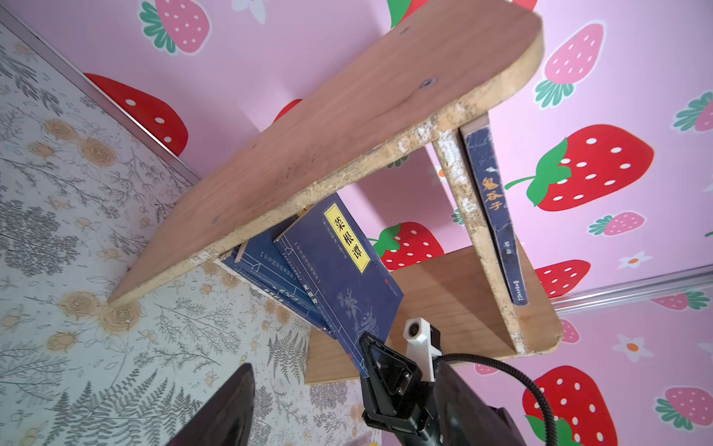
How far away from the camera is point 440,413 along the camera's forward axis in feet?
0.29

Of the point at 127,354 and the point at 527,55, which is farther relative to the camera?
the point at 127,354

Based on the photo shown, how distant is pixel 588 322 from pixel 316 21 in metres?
0.90

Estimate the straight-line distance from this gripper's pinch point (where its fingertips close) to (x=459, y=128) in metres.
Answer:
0.13

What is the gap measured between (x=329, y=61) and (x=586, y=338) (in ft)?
2.80

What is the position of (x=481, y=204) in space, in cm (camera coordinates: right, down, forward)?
(9.0, -1.7, 16.9)

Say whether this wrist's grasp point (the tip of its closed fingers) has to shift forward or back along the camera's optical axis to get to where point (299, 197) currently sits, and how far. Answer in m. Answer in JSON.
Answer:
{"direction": "forward", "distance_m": 0.078}

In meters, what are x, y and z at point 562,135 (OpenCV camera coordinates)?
(0.356, -0.149, 0.412)

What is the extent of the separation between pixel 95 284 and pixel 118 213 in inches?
3.80

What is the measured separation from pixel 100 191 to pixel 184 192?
115 mm

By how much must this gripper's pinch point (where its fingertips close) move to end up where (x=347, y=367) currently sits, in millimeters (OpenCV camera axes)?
(0, 204, 405)

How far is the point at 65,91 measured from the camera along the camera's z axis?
0.35 meters

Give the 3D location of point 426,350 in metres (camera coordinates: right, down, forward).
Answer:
(0.095, 0.133, 0.299)

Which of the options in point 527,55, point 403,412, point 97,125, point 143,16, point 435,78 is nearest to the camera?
point 527,55

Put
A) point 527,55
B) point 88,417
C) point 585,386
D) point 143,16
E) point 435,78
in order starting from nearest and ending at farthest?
1. point 527,55
2. point 435,78
3. point 88,417
4. point 143,16
5. point 585,386

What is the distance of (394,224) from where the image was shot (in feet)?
1.86

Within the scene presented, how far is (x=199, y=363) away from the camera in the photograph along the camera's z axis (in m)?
0.38

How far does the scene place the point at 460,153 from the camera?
0.466ft

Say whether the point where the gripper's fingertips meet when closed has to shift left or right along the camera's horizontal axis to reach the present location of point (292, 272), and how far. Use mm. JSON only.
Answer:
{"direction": "left", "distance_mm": 59}

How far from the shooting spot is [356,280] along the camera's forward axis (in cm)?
32.7

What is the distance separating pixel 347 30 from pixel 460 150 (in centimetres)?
29.3

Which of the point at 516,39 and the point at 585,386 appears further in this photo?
the point at 585,386

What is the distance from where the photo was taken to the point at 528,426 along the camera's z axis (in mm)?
600

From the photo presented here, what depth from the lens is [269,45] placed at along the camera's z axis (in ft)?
1.15

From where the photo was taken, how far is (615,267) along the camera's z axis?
60.9 cm

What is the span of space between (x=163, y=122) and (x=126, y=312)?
0.30 meters

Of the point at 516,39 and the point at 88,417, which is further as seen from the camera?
the point at 88,417
